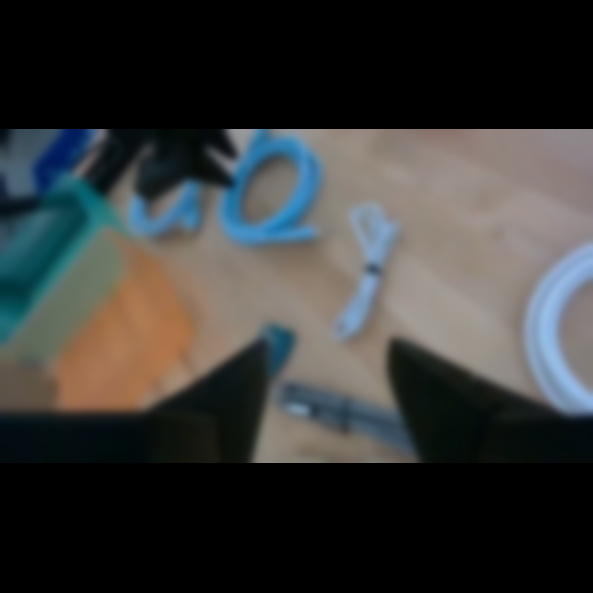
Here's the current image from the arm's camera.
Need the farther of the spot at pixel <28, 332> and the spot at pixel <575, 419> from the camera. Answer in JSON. {"value": "spot at pixel <28, 332>"}
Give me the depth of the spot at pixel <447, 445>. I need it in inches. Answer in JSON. {"value_in": 3}
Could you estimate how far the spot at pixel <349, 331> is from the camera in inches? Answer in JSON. {"value_in": 10}
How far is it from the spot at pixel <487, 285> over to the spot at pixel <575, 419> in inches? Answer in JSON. {"value_in": 9}
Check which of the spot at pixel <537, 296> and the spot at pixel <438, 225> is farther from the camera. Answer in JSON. {"value": "spot at pixel <438, 225>"}
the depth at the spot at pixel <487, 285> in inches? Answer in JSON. {"value_in": 9}
